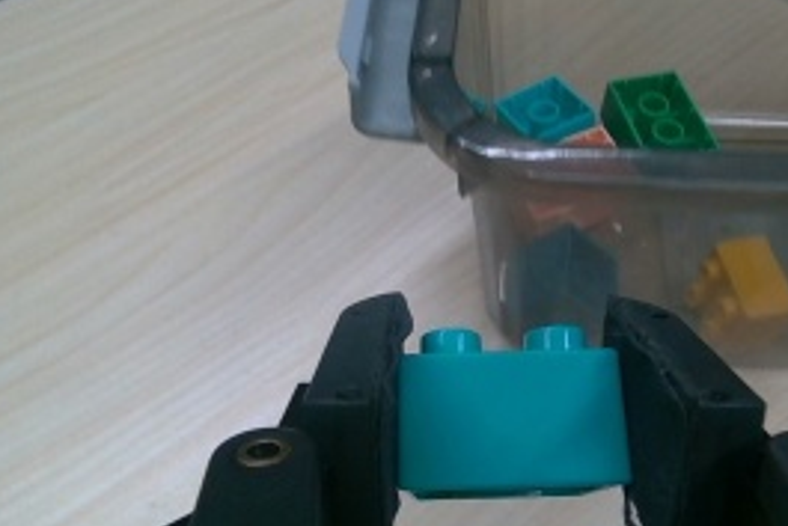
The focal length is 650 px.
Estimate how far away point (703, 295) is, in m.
0.195
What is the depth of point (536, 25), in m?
0.345
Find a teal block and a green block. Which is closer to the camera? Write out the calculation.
Teal block: at (512, 414), depth ~ 9.5 cm
Green block: at (652, 117), depth ~ 27.3 cm
Comparison: 9.5 < 27.3
Closer to the camera: teal block
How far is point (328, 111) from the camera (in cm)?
32.0
